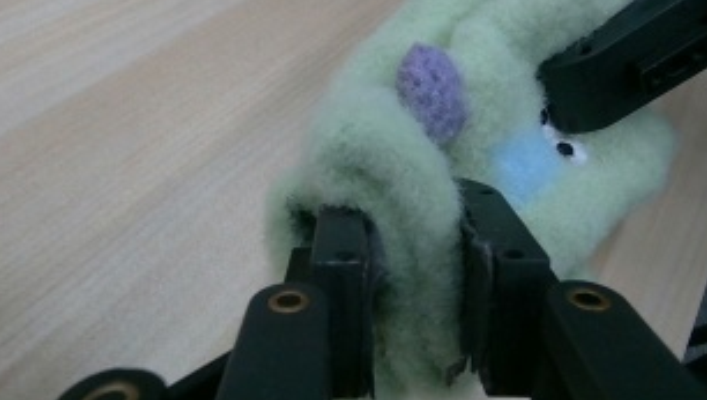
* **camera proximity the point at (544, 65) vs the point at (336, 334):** point at (336, 334)
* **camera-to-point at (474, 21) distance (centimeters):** 12
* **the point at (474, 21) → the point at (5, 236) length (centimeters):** 12
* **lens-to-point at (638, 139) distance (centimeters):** 12
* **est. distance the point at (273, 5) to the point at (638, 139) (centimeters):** 13
